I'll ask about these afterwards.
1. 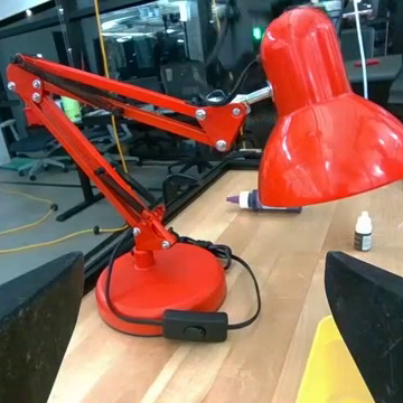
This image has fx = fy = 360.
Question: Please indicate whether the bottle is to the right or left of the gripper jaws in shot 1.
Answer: right

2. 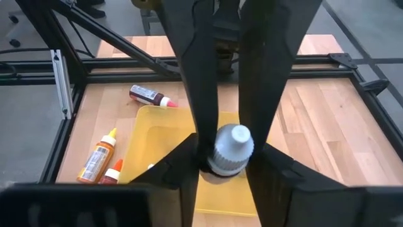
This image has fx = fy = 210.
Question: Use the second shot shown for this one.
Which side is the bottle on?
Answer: left

